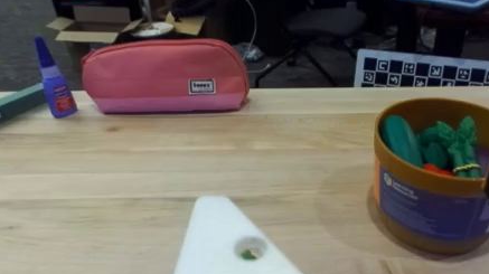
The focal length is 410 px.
nearer the camera, the bucket at pixel (448, 181) or the glue bottle at pixel (53, 81) = bucket
the pink pouch at pixel (163, 76) end-to-end length (centimetres) = 23.4
the pink pouch at pixel (163, 76) width (centimetres) = 10.3
3D dist the glue bottle at pixel (53, 81) to the bucket at pixel (448, 181) (centimetres) = 55.4
